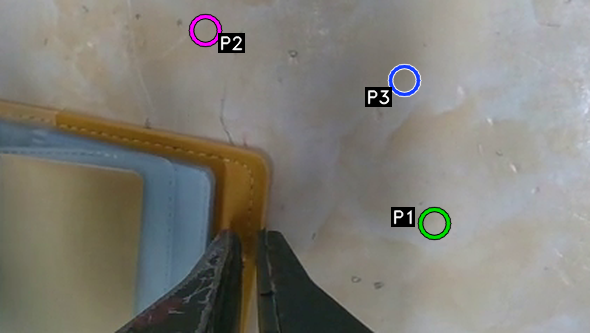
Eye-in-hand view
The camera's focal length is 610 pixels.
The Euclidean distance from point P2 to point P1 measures 6.9 cm.
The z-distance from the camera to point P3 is 13.3 cm.
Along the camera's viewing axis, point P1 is 14.1 cm out.
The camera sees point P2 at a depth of 14.0 cm.
